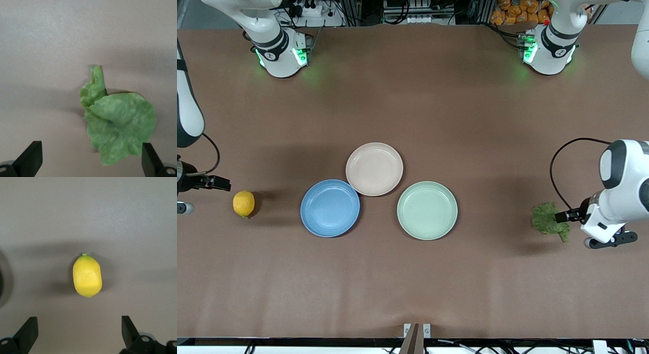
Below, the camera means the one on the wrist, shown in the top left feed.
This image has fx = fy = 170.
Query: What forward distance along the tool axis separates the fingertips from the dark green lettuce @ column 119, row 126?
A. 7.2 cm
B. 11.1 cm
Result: A
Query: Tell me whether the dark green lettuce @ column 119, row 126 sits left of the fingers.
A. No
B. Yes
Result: A
